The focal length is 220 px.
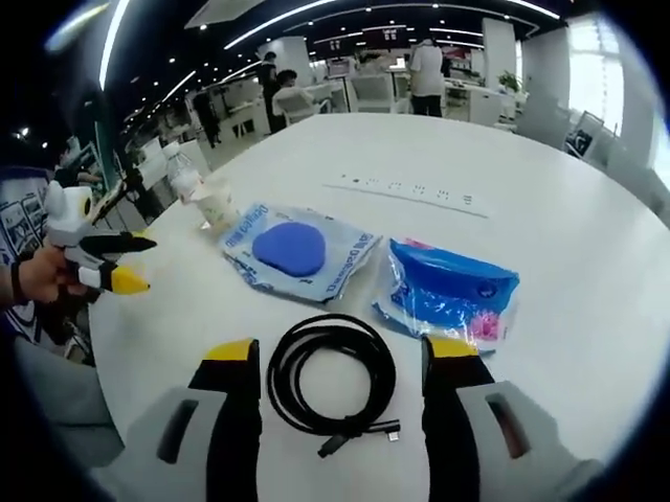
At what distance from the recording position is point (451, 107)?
2310 mm

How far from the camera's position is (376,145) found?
51.5cm

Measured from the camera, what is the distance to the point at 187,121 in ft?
12.260

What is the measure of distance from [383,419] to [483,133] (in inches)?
31.22

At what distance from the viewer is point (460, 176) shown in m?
0.361

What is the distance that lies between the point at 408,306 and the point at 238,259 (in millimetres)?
221

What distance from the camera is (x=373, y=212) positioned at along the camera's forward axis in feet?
1.044

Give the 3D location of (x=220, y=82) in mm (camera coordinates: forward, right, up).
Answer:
(3590, -2796, 3937)

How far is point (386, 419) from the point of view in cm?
13.4

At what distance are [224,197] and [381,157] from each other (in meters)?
0.335

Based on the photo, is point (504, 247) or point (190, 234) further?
point (190, 234)

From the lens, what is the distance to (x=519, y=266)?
0.672ft

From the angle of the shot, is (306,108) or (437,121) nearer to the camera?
(437,121)

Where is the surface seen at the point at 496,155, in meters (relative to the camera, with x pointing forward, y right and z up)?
(0.420, 0.401, 0.235)

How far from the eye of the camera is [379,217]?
1.017 ft

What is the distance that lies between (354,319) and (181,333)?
22.0 cm

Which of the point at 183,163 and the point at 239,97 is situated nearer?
the point at 183,163

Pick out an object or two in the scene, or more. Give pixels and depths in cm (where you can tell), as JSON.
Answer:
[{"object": "round white table", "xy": [545, 199]}, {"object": "blue disc", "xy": [296, 251], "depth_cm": 26.7}]
